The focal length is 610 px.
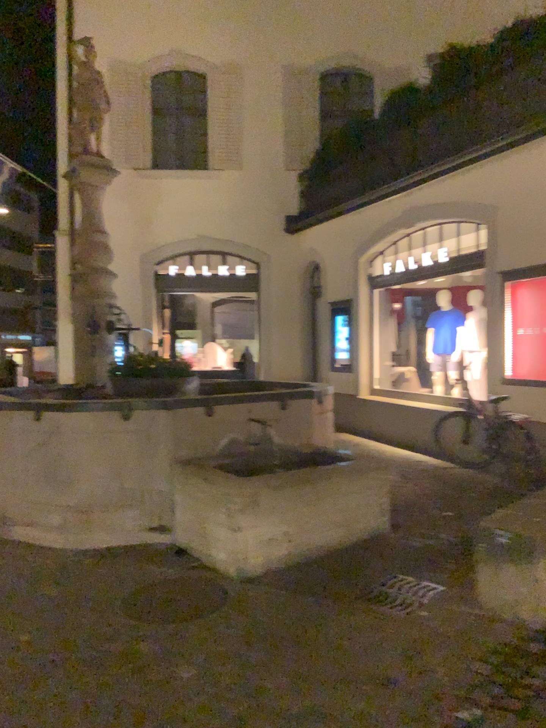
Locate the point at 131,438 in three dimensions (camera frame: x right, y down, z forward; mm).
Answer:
(-1089, 633, 4699)

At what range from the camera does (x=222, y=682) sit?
2.77m

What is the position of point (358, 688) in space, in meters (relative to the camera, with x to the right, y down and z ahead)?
(0.38, 1.47, 2.69)

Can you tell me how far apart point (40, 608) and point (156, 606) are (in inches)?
27.2

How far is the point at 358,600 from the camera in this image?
3.59 meters

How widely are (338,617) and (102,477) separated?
7.16ft

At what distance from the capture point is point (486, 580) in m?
3.76

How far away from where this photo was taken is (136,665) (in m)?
2.92

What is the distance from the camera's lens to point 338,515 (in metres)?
4.33

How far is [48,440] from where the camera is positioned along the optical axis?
15.3ft

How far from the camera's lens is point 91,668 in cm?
291

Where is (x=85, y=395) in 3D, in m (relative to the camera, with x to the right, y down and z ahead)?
(-1.44, 0.30, 4.71)

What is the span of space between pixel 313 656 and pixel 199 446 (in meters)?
2.22

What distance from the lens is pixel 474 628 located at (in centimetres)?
318

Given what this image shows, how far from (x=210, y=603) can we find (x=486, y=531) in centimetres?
165

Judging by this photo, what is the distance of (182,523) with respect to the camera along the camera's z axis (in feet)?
14.1

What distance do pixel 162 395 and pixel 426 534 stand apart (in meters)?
2.26
